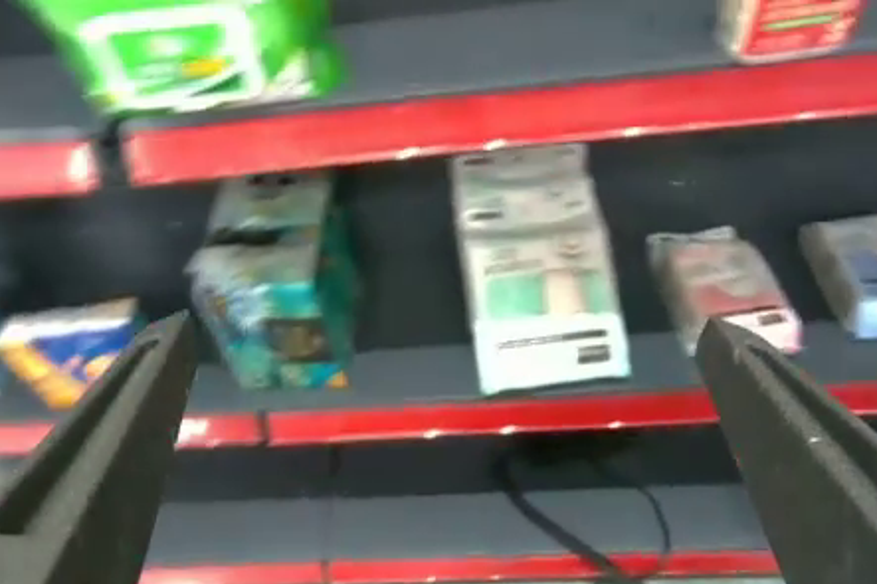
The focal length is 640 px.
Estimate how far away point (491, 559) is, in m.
1.039
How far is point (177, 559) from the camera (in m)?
1.078
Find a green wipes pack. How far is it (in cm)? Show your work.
Location: (169, 56)
Edge pixels: (70, 56), (333, 56)
Apparent size = 333 - 70 = 263 px
Actual size ≈ 19.3 cm
Depth = focal length · actual size / apparent size = 640 · 19.3 / 263 = 47.0 cm
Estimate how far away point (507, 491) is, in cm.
110.1
